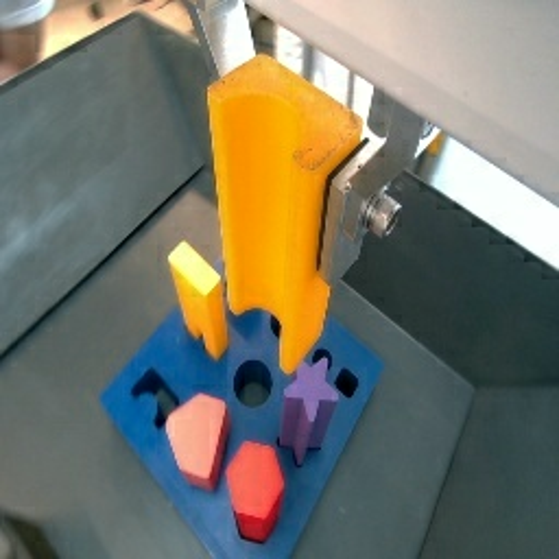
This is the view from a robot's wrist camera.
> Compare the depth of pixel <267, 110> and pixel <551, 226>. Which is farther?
pixel <551, 226>
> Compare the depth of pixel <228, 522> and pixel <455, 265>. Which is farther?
pixel <455, 265>
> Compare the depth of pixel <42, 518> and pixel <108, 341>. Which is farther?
pixel <108, 341>
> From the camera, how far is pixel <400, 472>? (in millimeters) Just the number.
390
